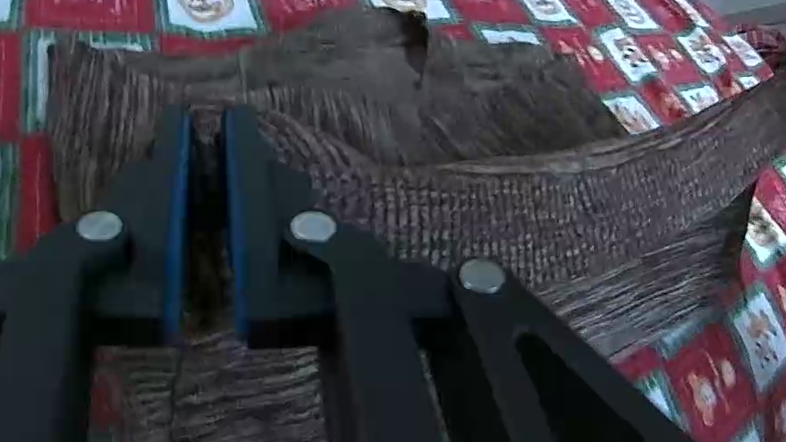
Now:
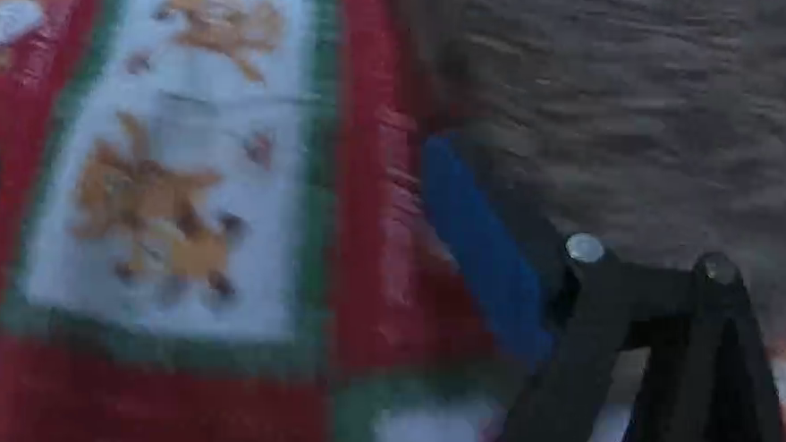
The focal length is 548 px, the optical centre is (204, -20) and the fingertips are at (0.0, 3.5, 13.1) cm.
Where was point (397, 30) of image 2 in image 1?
[53, 221]
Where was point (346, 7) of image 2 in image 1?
[21, 200]
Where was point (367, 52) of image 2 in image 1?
[30, 235]
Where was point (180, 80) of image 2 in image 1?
out of view
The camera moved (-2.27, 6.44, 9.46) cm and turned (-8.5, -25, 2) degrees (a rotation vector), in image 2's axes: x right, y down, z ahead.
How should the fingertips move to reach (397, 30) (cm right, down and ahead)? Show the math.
In image 1: (53, 221)
Lens distortion: too large to triangulate
Depth ≈ 18.3 cm
Right of the camera ≈ 6.7 cm
Down from the camera ≈ 1.7 cm
From the fingertips = (right, down, depth) - fingertips = (6.7, 1.7, 18.3) - (0.0, 3.5, 13.1) = (6.7, -1.8, 5.2) cm
Between the fingers? no
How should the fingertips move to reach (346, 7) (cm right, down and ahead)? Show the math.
In image 1: (21, 200)
Lens distortion: too large to triangulate
Depth ≈ 19.7 cm
Right of the camera = (x - centre x) · depth / focal length = (346 - 204) · 19.7 / 548 = 5.1 cm
Down from the camera = (y - centre y) · depth / focal length = (7 - (-20)) · 19.7 / 548 = 1.0 cm
From the fingertips = (right, down, depth) - fingertips = (5.1, 1.0, 19.7) - (0.0, 3.5, 13.1) = (5.1, -2.5, 6.6) cm
Between the fingers? no
